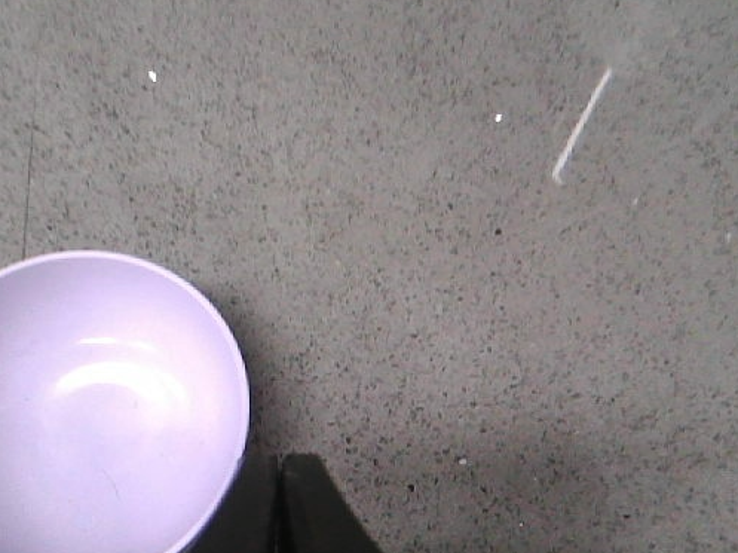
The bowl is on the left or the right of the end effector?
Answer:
Hmm, left.
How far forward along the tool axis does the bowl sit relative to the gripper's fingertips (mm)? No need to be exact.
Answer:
The bowl is 180 mm ahead.
